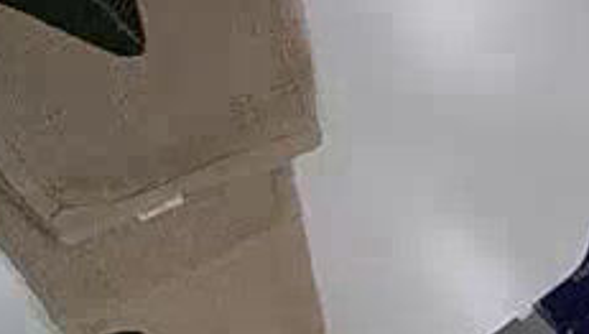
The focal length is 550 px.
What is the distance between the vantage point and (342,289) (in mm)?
494

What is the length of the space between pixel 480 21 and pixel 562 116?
0.184 meters

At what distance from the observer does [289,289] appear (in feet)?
1.451

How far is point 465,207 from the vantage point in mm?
519

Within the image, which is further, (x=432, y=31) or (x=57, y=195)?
(x=432, y=31)

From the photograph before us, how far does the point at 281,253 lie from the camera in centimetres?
41.4

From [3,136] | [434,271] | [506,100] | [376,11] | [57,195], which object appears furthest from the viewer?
[434,271]

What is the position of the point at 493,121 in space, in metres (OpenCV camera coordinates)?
(0.173, -0.040, 0.464)

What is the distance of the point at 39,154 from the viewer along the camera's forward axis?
29.5cm

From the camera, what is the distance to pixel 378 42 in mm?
356

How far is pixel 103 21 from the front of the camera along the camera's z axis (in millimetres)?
172

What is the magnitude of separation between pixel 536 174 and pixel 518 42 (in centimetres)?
18.6

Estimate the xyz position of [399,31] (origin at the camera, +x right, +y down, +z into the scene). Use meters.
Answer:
(0.069, -0.088, 0.359)

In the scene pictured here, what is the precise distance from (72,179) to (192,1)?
0.114 metres

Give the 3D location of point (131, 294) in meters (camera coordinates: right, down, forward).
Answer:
(-0.105, 0.083, 0.371)

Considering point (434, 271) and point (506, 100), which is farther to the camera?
point (434, 271)

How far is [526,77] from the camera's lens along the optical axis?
1.486 ft

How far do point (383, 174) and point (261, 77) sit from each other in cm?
14.8

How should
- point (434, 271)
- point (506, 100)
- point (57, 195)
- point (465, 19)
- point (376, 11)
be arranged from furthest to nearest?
point (434, 271)
point (506, 100)
point (465, 19)
point (376, 11)
point (57, 195)

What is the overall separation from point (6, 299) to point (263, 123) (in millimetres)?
180

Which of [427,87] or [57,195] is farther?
[427,87]

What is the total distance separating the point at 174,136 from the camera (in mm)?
322

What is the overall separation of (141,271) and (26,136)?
118 mm
